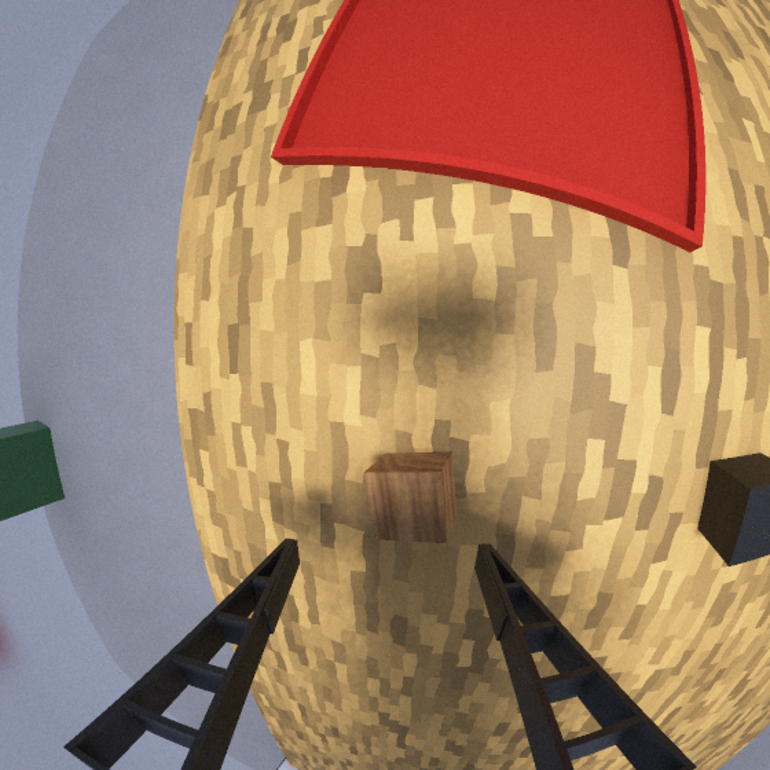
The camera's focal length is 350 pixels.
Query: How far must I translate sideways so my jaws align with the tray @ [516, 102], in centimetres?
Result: 5.7 to the right
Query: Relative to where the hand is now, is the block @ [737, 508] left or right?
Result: right
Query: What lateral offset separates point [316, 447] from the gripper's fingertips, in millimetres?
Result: 36 to the left
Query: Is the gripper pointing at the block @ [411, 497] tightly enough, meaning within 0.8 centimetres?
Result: No
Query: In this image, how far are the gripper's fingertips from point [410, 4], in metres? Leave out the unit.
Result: 0.285
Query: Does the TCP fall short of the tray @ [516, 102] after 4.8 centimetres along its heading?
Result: No
